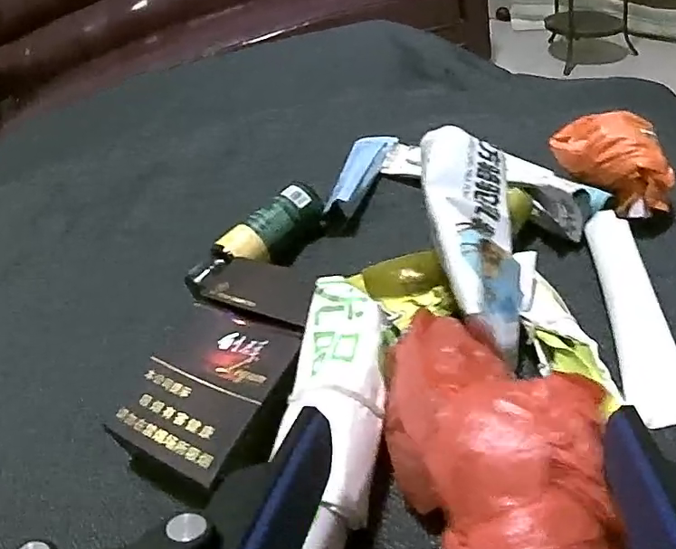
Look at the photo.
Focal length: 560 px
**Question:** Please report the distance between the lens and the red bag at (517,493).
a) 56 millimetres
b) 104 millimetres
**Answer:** b)

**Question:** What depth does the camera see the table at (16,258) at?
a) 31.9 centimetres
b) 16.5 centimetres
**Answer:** a)

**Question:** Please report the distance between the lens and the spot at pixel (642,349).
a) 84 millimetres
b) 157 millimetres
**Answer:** b)

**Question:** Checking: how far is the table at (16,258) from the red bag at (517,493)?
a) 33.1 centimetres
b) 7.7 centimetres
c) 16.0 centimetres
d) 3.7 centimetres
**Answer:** a)

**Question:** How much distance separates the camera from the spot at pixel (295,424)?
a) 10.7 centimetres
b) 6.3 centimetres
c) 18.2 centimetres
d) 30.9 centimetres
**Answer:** a)

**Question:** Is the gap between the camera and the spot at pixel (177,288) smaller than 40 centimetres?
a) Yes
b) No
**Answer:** a)

